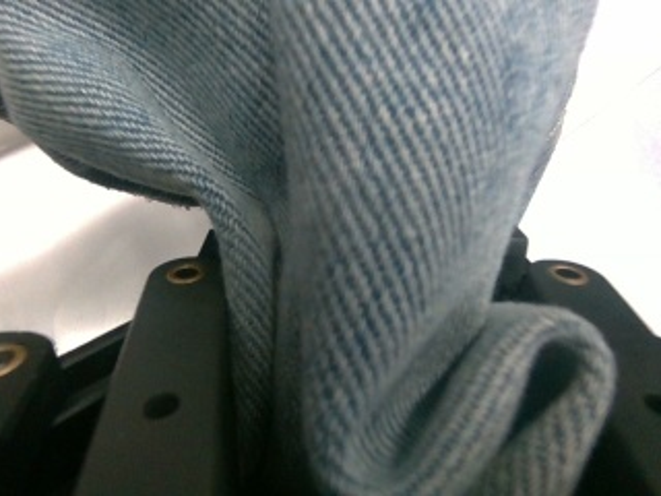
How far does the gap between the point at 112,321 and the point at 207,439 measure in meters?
0.209

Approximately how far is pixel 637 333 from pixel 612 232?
327 millimetres

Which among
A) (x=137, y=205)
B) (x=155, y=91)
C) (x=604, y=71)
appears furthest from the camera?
(x=604, y=71)

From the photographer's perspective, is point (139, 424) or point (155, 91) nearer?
point (139, 424)

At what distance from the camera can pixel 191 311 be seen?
0.245ft

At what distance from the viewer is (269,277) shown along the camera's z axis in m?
0.072

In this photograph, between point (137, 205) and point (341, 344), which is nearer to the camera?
point (341, 344)

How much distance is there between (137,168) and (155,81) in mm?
15

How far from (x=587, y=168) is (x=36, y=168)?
1.282 ft

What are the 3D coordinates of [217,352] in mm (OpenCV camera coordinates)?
(-17, 15, 66)

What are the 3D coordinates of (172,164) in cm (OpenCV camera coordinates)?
(-2.6, -1.4, 7.2)

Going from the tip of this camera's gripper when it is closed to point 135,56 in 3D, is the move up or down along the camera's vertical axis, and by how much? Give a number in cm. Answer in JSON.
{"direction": "up", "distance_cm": 2.7}

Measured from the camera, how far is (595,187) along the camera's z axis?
358 millimetres

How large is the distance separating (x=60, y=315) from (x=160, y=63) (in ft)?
0.669

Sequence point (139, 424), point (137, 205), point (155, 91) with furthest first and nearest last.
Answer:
point (137, 205) → point (155, 91) → point (139, 424)

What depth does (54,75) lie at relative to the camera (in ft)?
0.228

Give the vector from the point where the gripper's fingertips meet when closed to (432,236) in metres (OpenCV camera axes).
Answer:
(0.010, 0.003, -0.051)

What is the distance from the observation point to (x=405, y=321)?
0.056 m

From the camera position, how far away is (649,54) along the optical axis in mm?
429

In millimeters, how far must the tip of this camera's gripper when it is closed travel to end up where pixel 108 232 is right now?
191

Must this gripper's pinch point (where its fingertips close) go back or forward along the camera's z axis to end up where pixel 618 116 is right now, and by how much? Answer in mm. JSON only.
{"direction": "forward", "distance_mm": 282}

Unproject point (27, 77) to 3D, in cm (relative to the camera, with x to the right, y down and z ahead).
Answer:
(-4.8, -2.7, 7.0)

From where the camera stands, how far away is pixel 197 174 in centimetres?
7.2

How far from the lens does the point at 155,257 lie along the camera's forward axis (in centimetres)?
25.2

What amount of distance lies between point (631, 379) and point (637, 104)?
1.436ft

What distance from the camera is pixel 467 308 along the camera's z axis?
2.39 inches
